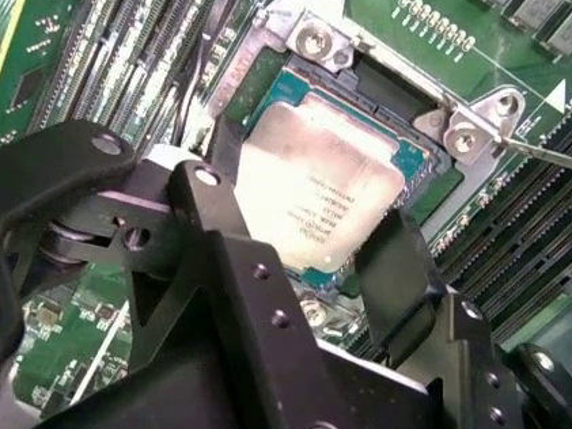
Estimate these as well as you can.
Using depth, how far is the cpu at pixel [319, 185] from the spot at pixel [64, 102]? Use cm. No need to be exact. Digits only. 7
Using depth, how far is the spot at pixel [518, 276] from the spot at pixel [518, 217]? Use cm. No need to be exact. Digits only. 2
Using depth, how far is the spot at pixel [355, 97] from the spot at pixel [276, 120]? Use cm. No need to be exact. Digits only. 2
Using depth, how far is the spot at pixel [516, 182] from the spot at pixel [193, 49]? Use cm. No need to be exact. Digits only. 9
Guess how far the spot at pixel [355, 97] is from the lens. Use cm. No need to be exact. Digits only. 14
